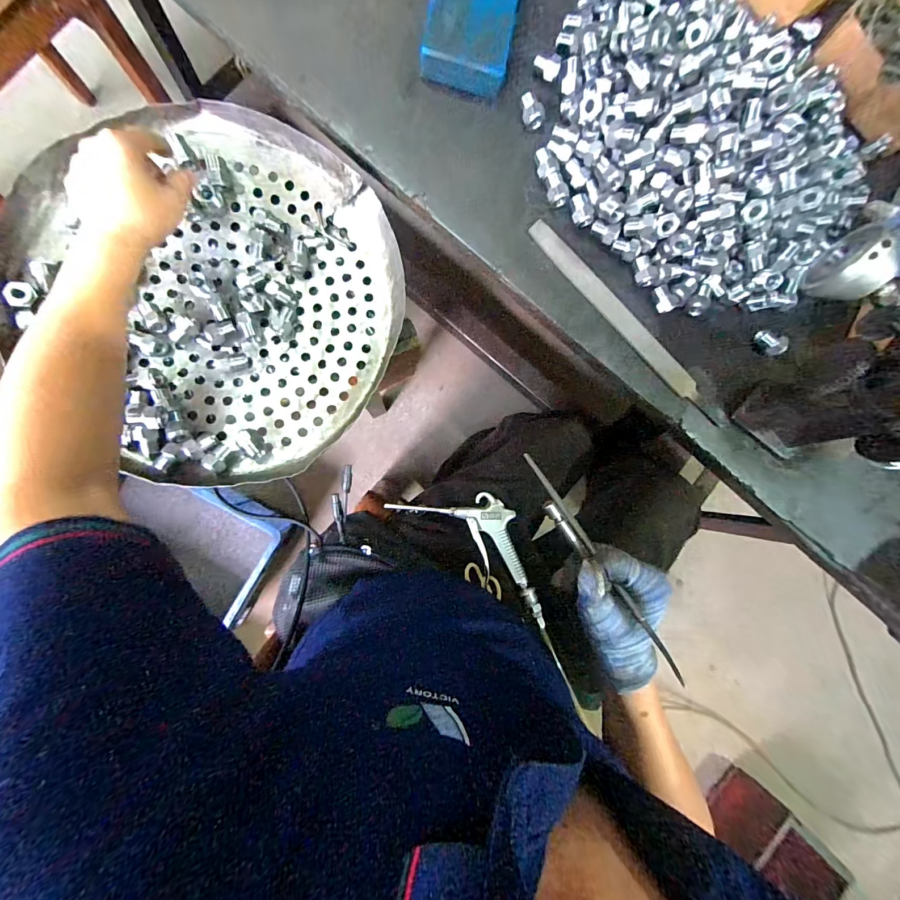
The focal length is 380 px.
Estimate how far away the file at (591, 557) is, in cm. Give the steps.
Opposite edges: (524, 459), (683, 682)
Physical span ~ 24.0 cm
Apparent span = sqrt((683 - 524)**2 + (682 - 459)**2) = 274 px
Depth = focal length * physical span / apparent span = 380 * 24.0 / 274 = 33.3 cm
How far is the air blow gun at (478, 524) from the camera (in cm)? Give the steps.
Opposite edges: (385, 503), (545, 628)
Physical span ~ 27.1 cm
Apparent span = sqrt((545 - 385)**2 + (628 - 503)**2) = 203 px
Depth = focal length * physical span / apparent span = 380 * 27.1 / 203 = 50.7 cm
